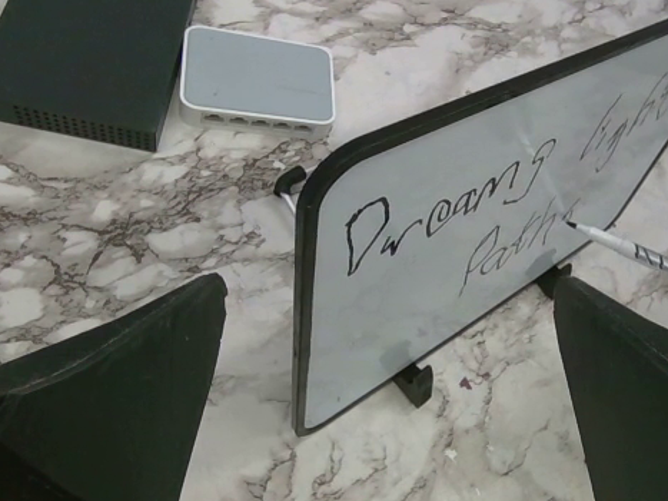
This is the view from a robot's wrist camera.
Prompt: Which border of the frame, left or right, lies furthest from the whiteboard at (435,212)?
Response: left

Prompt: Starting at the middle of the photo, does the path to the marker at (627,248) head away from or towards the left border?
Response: away from

